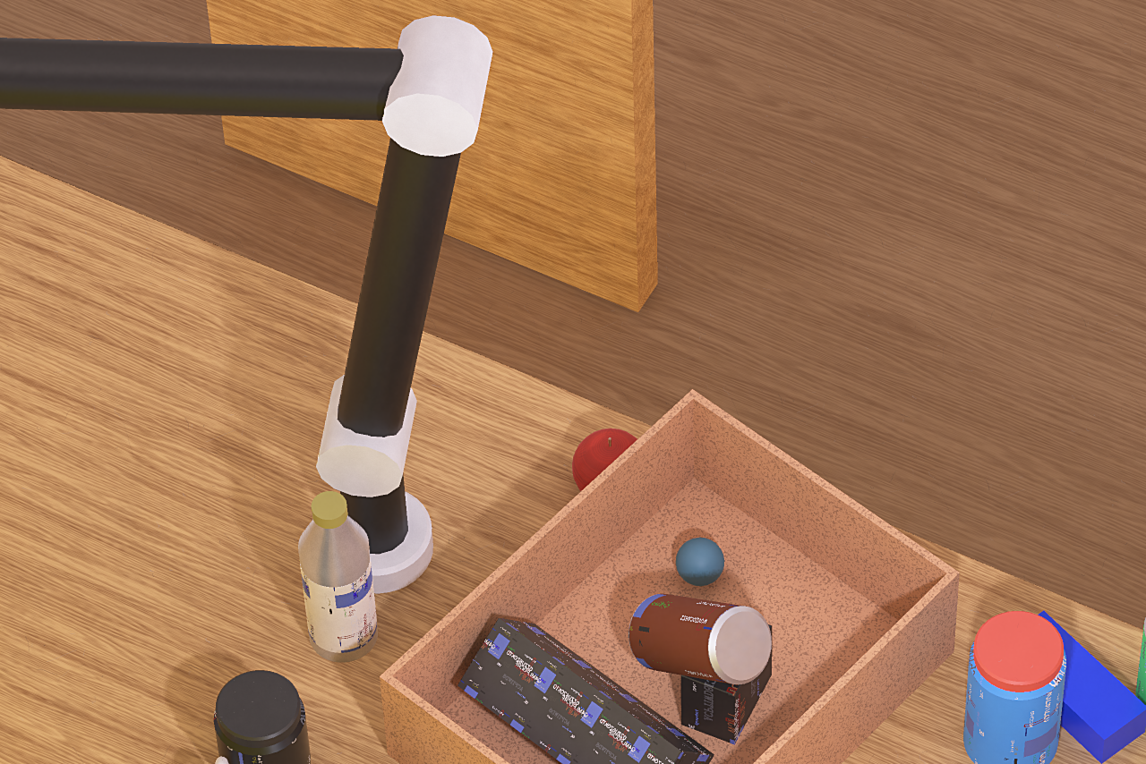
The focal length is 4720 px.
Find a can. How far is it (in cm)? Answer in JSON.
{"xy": [700, 639], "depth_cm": 393.3}
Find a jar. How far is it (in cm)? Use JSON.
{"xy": [1014, 691], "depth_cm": 391.1}
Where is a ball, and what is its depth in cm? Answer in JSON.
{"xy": [699, 562], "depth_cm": 411.3}
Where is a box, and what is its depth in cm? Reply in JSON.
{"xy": [569, 702], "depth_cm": 397.4}
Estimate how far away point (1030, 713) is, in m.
3.93
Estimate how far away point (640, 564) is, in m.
4.16
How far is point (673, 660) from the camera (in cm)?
397.2
